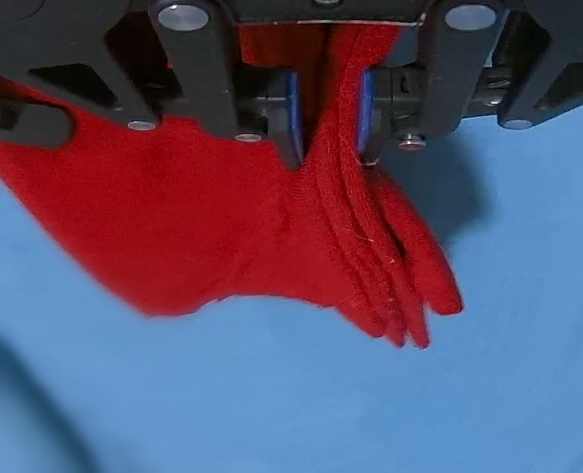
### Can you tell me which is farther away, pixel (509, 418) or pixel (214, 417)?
pixel (214, 417)

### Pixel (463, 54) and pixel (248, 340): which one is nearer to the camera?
pixel (463, 54)

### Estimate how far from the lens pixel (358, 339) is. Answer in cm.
33.0 centimeters

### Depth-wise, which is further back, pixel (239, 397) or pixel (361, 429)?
pixel (239, 397)

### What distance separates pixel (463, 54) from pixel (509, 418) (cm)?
31.8 centimeters

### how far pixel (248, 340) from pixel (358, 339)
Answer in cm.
10.4 centimeters

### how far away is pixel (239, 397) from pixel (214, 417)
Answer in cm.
8.4 centimeters

